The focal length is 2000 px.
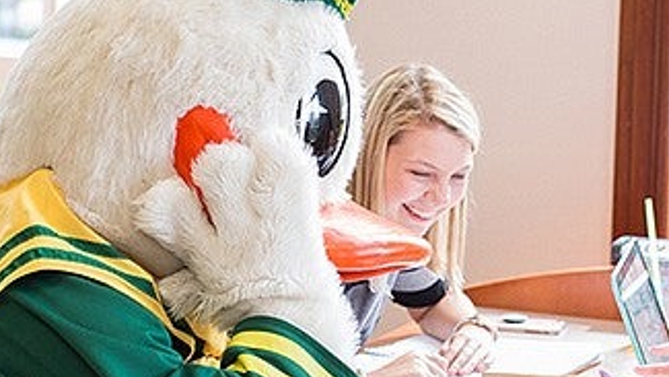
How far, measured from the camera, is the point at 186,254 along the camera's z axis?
201 cm

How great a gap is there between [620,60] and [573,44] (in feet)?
0.34

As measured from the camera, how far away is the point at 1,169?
205 cm

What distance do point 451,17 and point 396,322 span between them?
2.09 ft

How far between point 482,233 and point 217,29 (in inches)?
79.7

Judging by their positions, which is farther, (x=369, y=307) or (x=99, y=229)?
(x=369, y=307)

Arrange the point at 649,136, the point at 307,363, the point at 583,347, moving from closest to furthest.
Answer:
1. the point at 307,363
2. the point at 583,347
3. the point at 649,136

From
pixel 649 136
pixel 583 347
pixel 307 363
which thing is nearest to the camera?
pixel 307 363

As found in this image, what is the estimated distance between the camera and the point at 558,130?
3902 millimetres

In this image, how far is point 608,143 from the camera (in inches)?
152

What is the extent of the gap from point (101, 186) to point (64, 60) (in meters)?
0.14

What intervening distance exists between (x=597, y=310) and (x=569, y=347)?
29cm

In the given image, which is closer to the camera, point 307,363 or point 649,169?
point 307,363

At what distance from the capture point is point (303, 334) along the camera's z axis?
2005mm

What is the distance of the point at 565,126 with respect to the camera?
3.89m

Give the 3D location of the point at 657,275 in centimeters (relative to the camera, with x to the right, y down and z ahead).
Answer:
(47, 12, 289)

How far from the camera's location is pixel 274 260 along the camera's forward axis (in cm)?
200

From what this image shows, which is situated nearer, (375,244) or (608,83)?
(375,244)

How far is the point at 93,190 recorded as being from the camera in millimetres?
1992

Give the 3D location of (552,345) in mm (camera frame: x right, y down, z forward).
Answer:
(330, 237, 3018)

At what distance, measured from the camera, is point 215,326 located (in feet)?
6.60

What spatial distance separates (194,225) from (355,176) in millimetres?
1130

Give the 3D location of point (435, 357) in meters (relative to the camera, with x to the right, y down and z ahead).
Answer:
(0.14, 0.24, 2.80)
